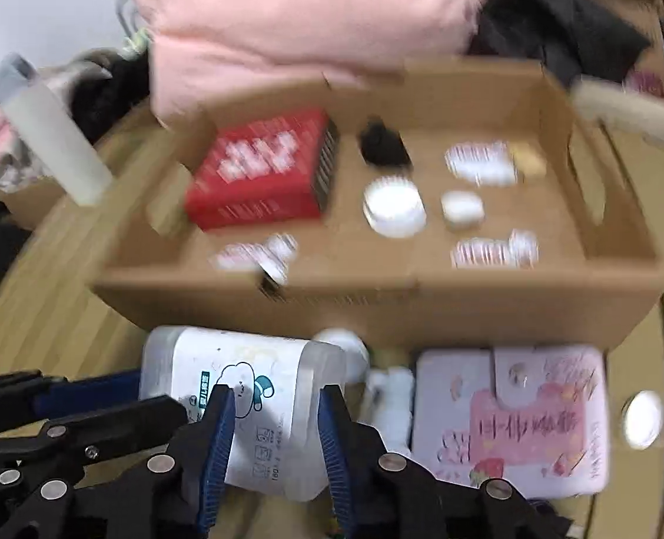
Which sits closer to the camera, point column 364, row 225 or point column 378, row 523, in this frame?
point column 378, row 523

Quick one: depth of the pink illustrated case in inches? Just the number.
5.6

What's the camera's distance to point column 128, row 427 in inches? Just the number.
4.1

